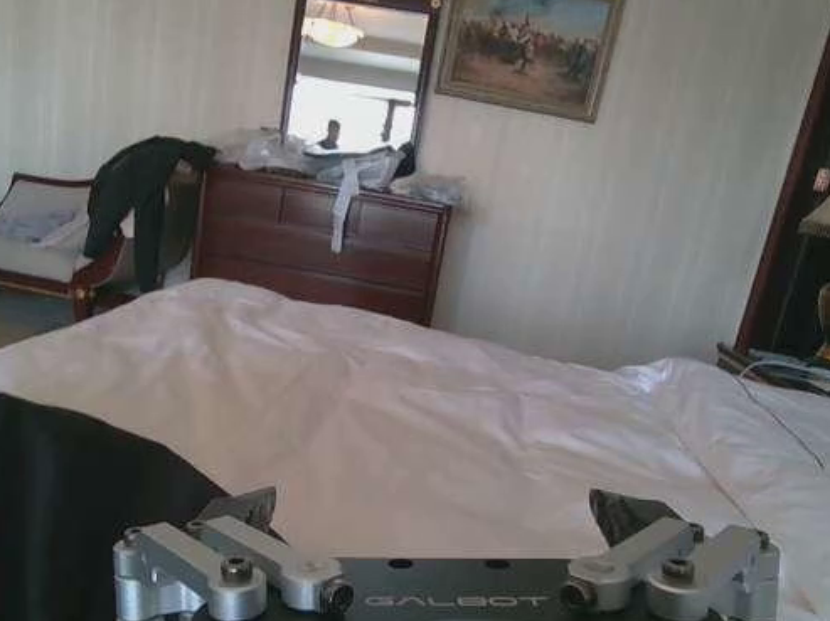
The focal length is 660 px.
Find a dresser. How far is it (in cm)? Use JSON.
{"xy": [265, 222], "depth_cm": 305.5}
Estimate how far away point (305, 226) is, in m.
3.038
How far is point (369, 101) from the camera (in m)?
3.310
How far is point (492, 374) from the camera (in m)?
1.341
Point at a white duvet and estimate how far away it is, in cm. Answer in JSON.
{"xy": [403, 438], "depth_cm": 88.1}
